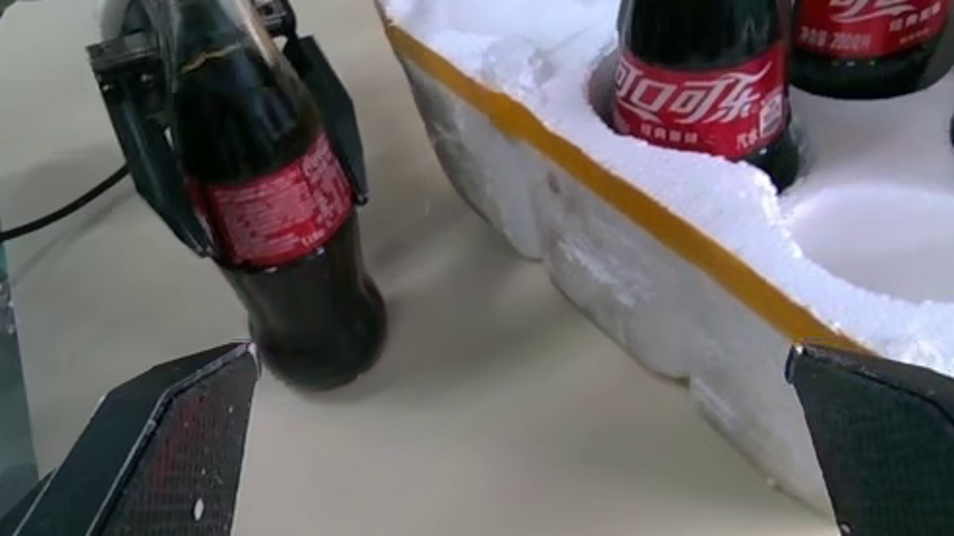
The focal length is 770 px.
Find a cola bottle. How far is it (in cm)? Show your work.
Pixel: (264, 173)
Endpoints: (187, 174), (320, 116)
Span in pixels = √((320 - 187)² + (174 - 116)²) = 145 px
Real span ≈ 4.6 cm
Distance from the camera = focal length × real span / span in pixels = 770 × 4.6 / 145 = 24.4 cm
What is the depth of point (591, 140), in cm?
22.2
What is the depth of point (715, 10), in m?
0.202
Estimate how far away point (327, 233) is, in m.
0.256
